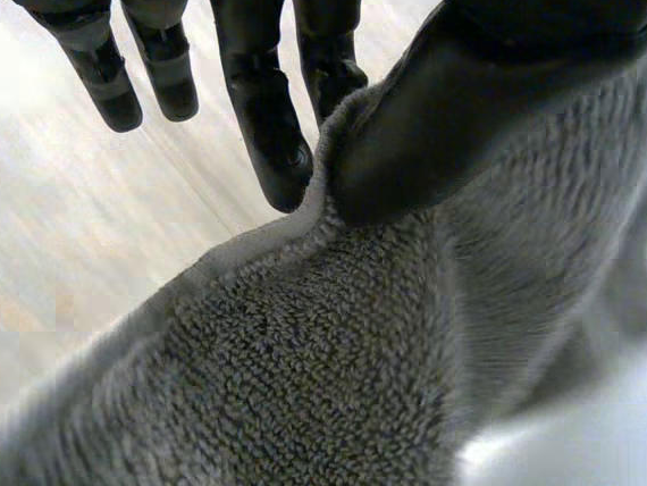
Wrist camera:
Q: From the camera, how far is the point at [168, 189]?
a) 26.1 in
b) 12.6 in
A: a) 26.1 in
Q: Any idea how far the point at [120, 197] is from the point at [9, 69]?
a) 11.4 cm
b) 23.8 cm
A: b) 23.8 cm
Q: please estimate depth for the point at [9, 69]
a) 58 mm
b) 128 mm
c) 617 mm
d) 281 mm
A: c) 617 mm
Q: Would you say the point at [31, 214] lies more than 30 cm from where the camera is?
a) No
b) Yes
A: b) Yes
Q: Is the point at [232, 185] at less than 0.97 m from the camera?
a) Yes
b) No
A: a) Yes
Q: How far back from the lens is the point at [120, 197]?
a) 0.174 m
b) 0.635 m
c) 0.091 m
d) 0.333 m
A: b) 0.635 m
